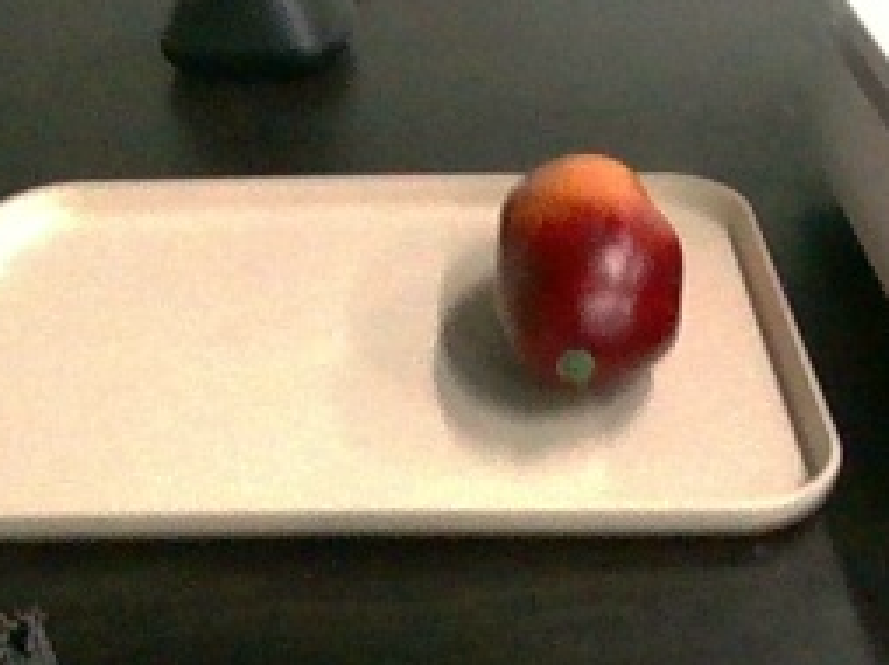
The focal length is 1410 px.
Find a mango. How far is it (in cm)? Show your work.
Position in the image: (589, 271)
Edge pixels: (498, 273), (684, 273)
Apparent size = 684 - 498 = 186 px
True size ≈ 5.8 cm
Distance from the camera = focal length · true size / apparent size = 1410 · 5.8 / 186 = 44.0 cm
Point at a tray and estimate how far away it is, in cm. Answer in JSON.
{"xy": [180, 362], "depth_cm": 48.0}
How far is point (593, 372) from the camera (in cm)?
42.4
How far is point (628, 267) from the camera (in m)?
0.429
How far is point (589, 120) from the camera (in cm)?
66.0
